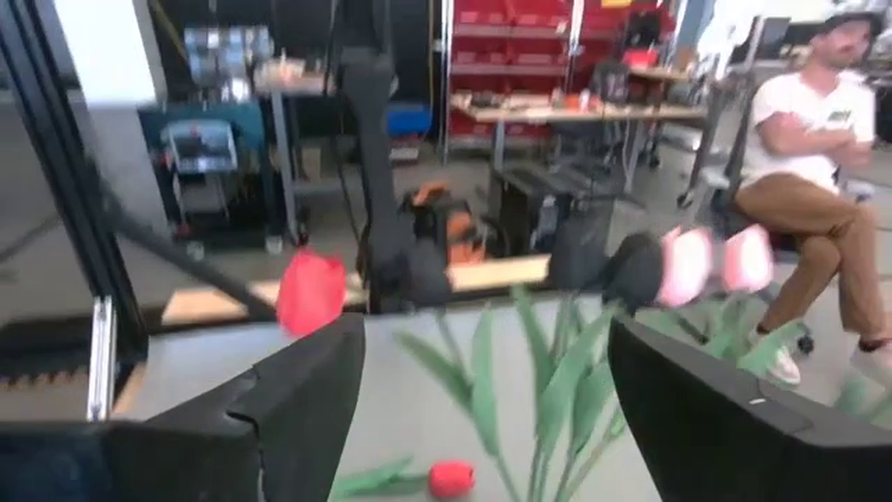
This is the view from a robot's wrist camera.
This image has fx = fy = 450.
- claw alignment to the red tulip seen at (450,476) (cm; positive means right and up): [-0.8, -31.5]
